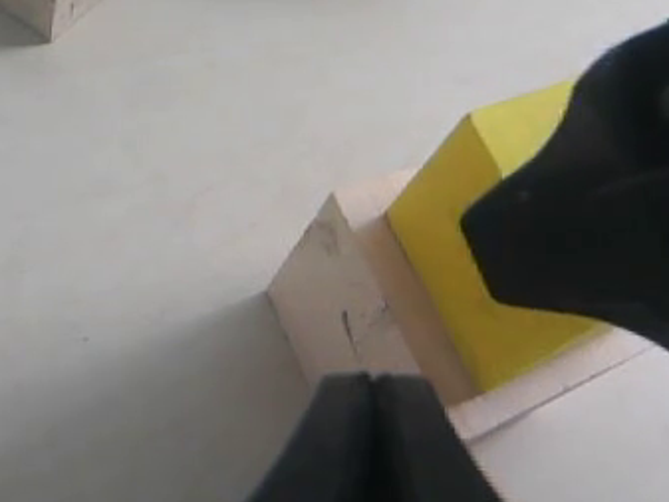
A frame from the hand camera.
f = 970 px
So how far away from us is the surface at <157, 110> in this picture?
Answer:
around 373 mm
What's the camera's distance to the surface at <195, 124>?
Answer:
around 375 mm
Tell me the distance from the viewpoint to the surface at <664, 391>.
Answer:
around 392 mm
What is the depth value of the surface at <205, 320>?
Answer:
around 344 mm
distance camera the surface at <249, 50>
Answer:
around 397 mm
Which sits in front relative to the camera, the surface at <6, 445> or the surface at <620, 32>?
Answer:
the surface at <6, 445>
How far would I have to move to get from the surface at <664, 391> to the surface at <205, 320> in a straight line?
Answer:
around 186 mm
